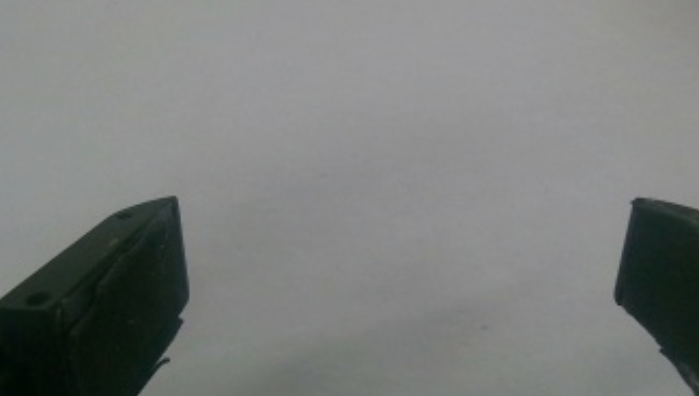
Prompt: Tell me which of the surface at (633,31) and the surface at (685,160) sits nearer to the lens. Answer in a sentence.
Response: Checking the surface at (633,31) against the surface at (685,160), the one with less depth is the surface at (685,160).

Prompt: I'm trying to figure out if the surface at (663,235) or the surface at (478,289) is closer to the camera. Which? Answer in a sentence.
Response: In the comparison between the surface at (663,235) and the surface at (478,289), the closer to the camera is the surface at (663,235).

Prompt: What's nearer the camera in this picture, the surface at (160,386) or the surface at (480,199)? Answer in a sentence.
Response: Between the surface at (160,386) and the surface at (480,199), the lens is nearest to the surface at (160,386).

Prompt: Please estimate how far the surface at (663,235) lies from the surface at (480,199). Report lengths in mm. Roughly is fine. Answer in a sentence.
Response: The segment joining the surface at (663,235) and the surface at (480,199) has a length of 73 millimetres.

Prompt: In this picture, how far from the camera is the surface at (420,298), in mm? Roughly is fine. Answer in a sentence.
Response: The estimated depth of the surface at (420,298) from the camera is 132 millimetres.

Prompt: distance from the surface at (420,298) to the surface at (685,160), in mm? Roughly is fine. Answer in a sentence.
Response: The segment joining the surface at (420,298) and the surface at (685,160) has a length of 105 millimetres.

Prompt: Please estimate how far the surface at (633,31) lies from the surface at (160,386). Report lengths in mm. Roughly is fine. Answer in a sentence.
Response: The Euclidean distance from the surface at (633,31) to the surface at (160,386) measures 220 millimetres.

